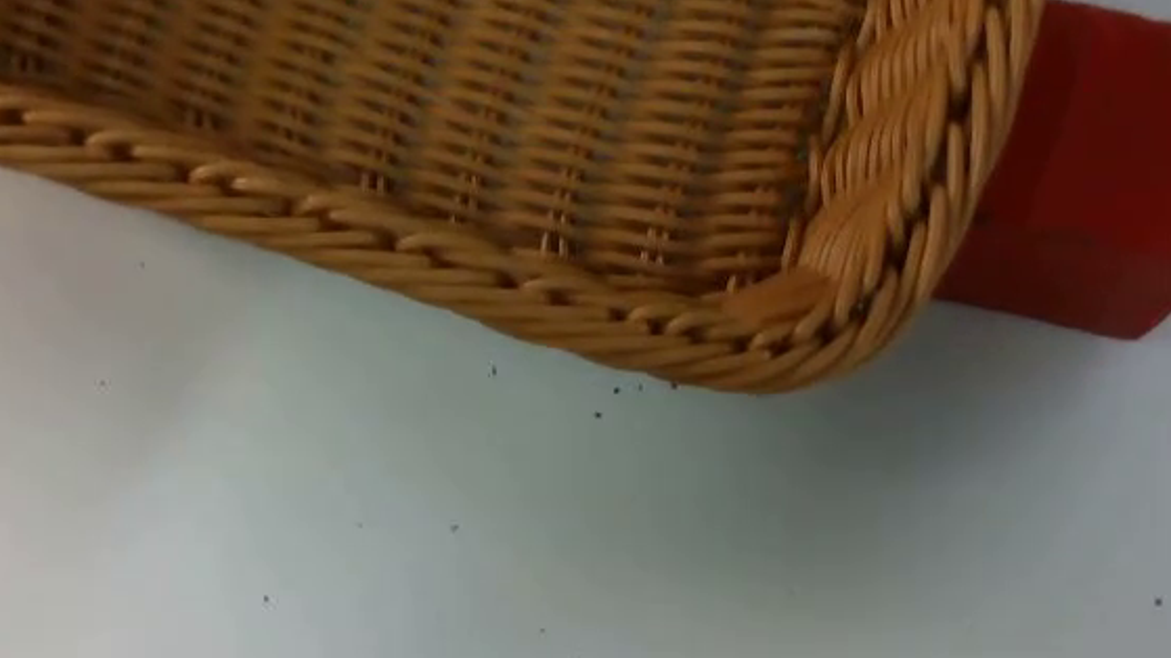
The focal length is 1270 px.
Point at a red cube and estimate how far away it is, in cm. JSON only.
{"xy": [1079, 168], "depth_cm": 25.1}
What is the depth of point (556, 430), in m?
0.30
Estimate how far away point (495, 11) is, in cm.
31.4
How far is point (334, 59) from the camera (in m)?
0.32
